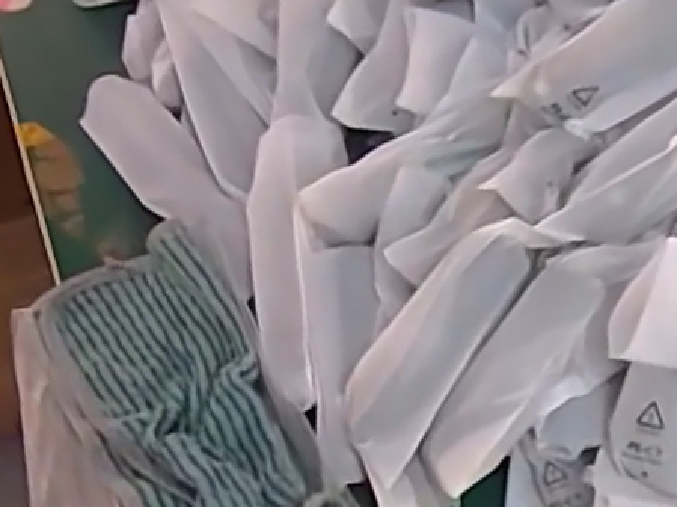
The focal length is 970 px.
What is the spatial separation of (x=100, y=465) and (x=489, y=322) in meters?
0.191

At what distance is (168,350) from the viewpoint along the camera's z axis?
486mm

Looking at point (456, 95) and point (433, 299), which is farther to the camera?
point (456, 95)

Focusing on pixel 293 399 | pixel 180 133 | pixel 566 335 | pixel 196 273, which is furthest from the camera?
pixel 180 133

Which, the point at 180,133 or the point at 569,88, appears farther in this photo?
the point at 180,133

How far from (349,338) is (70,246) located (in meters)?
0.188

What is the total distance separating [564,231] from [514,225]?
0.022m

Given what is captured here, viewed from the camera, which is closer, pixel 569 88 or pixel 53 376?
pixel 569 88

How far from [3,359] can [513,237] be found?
904 mm

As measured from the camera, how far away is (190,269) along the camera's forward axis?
1.627 ft

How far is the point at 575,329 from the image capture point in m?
0.397

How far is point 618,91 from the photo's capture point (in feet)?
1.413

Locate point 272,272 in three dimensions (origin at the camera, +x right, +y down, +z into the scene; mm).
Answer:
(-33, 10, 484)

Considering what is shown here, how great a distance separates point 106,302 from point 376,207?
0.151 metres

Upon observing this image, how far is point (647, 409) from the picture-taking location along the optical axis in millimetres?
390

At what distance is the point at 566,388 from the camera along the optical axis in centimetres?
41.3

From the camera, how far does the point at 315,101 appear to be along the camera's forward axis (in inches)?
20.00

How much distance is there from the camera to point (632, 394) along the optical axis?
1.310 ft

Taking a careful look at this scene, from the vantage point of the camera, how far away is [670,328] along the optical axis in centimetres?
37.0

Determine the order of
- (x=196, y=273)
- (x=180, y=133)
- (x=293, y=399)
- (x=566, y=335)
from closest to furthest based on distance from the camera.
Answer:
(x=566, y=335), (x=293, y=399), (x=196, y=273), (x=180, y=133)

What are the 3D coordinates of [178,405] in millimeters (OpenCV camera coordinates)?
(-77, 73, 467)

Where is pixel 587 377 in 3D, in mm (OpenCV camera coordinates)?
(109, 54, 416)
